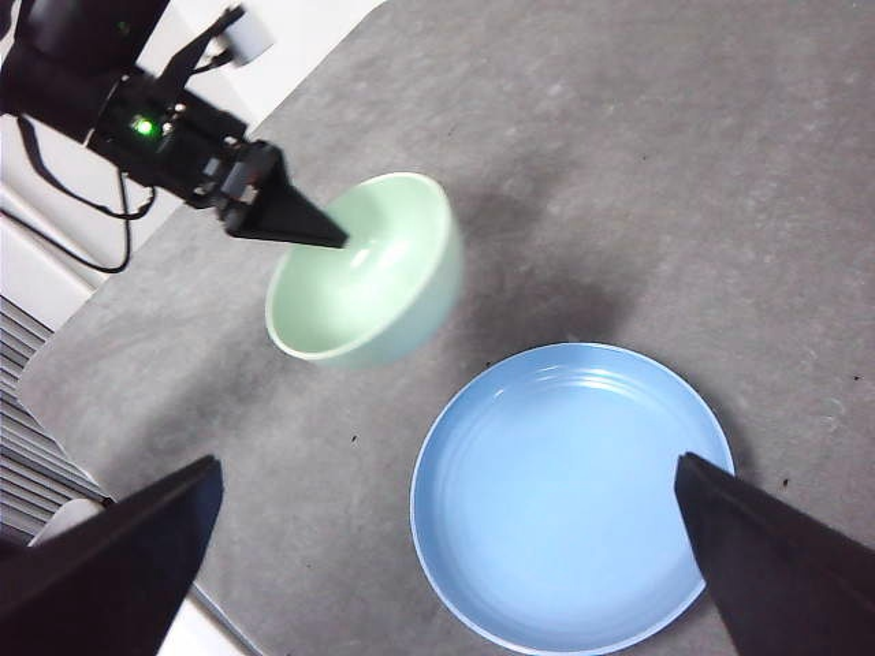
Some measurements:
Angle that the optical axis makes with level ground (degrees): 47 deg
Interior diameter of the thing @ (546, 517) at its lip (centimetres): 18.6 centimeters
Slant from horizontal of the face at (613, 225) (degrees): 0 deg
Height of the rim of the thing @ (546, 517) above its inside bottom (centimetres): 1.9 centimeters
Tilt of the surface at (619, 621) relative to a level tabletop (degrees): 34 deg
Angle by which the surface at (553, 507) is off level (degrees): 3 deg
